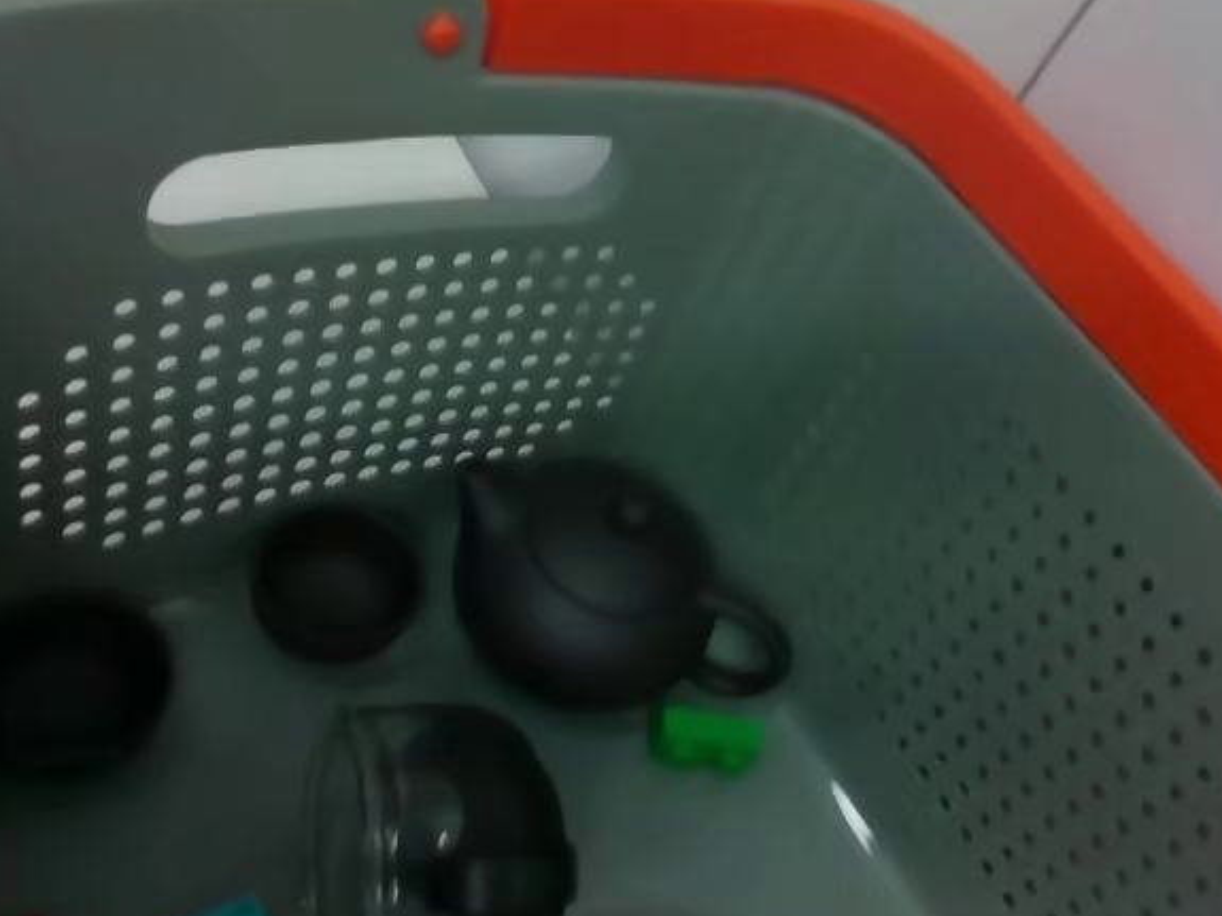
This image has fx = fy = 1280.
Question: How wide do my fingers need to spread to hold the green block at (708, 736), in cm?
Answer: Something like 1.7 cm.

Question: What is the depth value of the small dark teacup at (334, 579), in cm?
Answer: The camera is 36.4 cm from the small dark teacup at (334, 579).

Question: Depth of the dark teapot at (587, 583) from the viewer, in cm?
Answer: About 35.7 cm.

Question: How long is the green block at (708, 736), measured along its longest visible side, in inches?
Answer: Roughly 1.4 in at its longest.

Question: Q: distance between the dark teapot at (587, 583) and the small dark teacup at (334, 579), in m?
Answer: roughly 0.072 m

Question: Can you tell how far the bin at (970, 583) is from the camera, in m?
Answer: Somewhere near 0.344 m.

